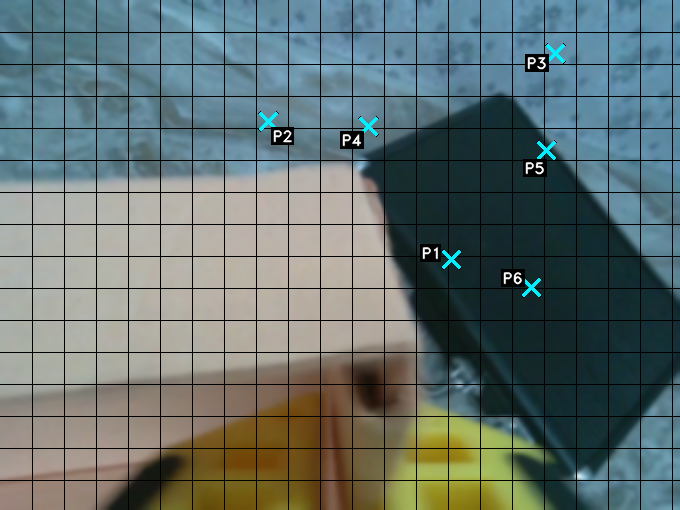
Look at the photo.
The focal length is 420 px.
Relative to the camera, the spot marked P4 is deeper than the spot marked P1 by 0.111 metres.
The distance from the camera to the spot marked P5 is 0.395 metres.
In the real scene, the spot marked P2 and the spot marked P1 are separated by 0.224 metres, point to point.
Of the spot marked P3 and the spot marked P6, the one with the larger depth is the spot marked P3.
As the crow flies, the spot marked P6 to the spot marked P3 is 0.269 metres.
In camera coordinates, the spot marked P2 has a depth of 0.408 metres.
